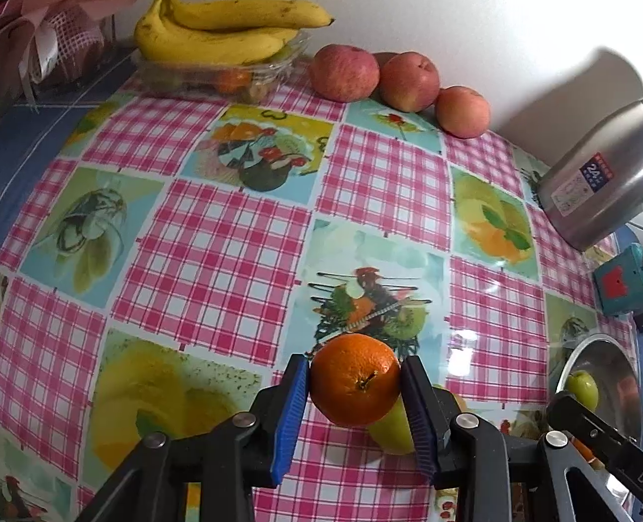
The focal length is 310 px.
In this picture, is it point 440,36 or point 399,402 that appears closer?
point 399,402

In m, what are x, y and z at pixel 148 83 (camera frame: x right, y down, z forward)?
(-0.203, -0.206, 0.267)

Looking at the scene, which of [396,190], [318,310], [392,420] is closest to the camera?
[392,420]

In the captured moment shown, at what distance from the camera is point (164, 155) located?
9.53 inches

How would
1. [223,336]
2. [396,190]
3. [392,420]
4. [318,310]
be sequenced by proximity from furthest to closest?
[396,190], [318,310], [223,336], [392,420]

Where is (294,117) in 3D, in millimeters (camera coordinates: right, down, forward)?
(-31, -151, 296)

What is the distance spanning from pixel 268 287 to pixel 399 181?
0.160 meters

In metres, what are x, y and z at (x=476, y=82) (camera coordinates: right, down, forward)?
(0.205, -0.253, 0.329)

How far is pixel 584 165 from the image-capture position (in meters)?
0.255

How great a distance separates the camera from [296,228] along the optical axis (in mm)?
235

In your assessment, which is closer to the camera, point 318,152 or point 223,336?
point 223,336

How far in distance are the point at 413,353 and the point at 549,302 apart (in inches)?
7.17

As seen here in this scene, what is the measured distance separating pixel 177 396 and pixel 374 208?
0.693 ft

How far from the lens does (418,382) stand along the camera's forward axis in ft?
0.291

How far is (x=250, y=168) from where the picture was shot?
0.251 metres

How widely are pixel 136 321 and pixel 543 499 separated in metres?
0.227

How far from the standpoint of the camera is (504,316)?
23.7cm

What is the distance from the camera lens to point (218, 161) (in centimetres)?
24.9

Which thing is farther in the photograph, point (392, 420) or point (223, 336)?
point (223, 336)

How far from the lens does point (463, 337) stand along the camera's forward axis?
0.722 ft

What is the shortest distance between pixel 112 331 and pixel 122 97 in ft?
0.938

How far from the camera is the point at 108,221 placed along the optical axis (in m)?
0.207

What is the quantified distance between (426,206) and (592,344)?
0.754 ft
